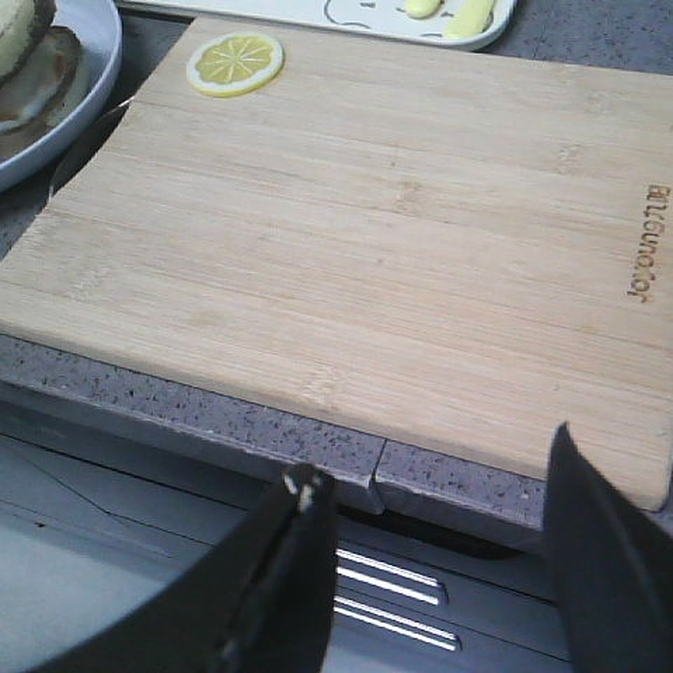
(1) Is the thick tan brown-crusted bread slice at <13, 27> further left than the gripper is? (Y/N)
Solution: Y
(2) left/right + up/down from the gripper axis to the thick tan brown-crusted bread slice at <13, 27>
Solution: It's 9.1in to the left and 3.4in up in the gripper's frame.
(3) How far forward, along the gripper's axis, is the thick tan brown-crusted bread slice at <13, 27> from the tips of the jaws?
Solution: About 12.4in, forward only.
